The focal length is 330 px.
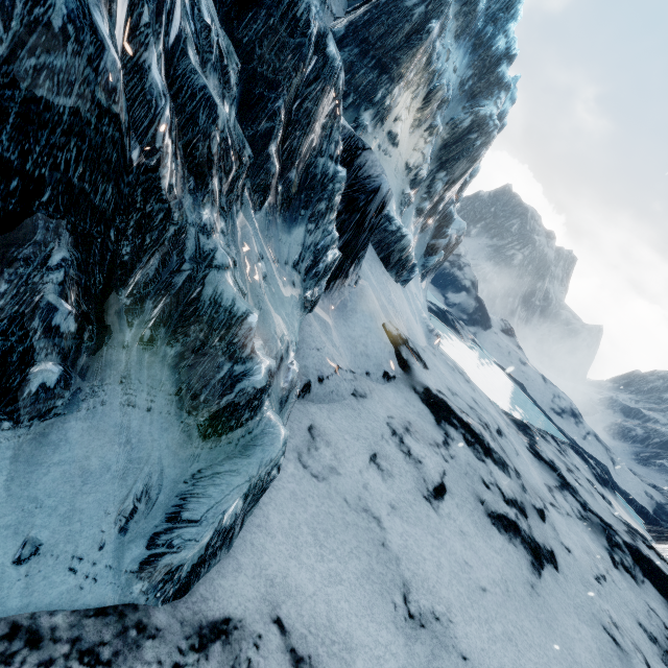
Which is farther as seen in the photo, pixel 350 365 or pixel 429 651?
pixel 350 365

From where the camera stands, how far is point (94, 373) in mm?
2166

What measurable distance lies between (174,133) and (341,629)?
4.39 m

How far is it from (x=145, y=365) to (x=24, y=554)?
1.20 meters

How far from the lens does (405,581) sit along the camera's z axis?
13.3 ft

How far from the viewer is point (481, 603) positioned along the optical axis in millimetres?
4750

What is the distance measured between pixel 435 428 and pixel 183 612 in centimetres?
661

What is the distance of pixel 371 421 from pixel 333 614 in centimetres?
325

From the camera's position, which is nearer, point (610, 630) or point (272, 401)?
point (272, 401)

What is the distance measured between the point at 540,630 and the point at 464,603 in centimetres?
211

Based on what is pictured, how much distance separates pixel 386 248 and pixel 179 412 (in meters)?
10.8

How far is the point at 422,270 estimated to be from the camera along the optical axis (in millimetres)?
18922

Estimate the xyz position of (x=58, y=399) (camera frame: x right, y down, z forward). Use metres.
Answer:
(-1.65, 0.39, 2.01)

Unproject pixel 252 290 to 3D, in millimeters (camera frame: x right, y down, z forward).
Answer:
(-919, -486, 3748)

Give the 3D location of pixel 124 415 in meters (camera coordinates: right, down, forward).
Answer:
(-1.45, 0.57, 2.31)

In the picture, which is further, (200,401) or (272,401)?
(272,401)

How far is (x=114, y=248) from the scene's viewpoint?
2.12 meters

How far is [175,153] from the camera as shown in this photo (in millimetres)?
2334

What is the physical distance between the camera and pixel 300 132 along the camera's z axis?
173 inches

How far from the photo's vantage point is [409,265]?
1330 cm

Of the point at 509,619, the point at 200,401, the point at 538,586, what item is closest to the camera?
the point at 200,401

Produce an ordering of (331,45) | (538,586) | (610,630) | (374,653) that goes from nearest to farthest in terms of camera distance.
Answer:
(374,653), (331,45), (538,586), (610,630)

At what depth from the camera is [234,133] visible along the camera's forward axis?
3.02m
